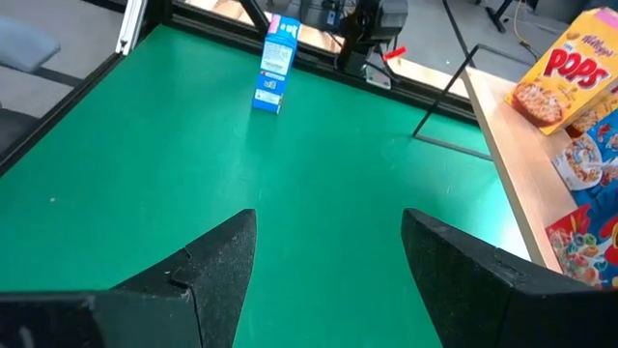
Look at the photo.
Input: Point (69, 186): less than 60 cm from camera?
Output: yes
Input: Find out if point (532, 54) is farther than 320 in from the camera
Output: no
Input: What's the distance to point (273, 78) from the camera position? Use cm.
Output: 44.6 cm
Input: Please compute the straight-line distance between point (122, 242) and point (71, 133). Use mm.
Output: 163 mm
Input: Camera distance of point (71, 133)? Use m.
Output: 0.374 m
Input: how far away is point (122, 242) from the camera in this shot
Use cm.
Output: 31.4 cm
